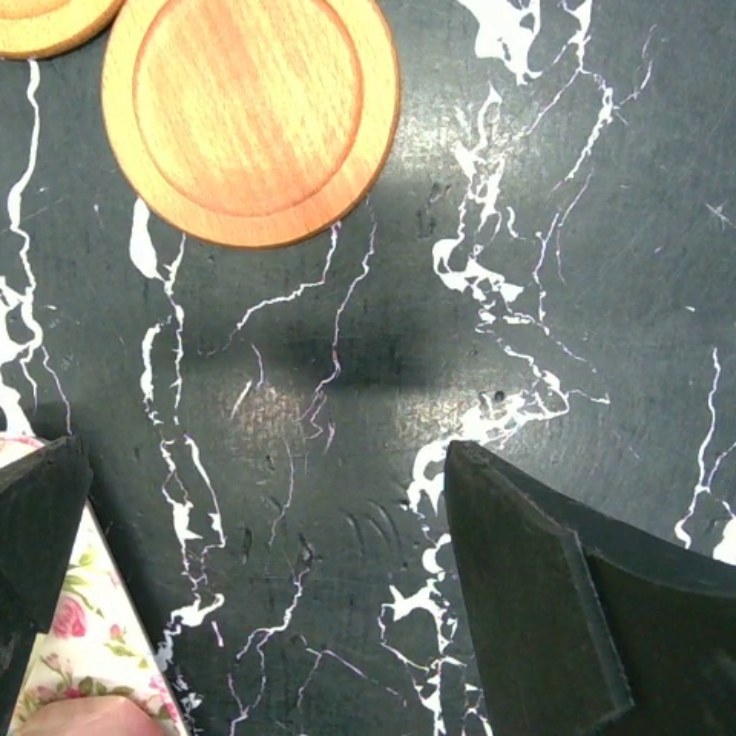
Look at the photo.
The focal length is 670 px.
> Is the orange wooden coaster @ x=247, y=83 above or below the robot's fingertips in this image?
Above.
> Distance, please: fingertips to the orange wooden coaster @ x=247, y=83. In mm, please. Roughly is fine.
Roughly 116 mm.
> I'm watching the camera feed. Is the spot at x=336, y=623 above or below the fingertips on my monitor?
Below.
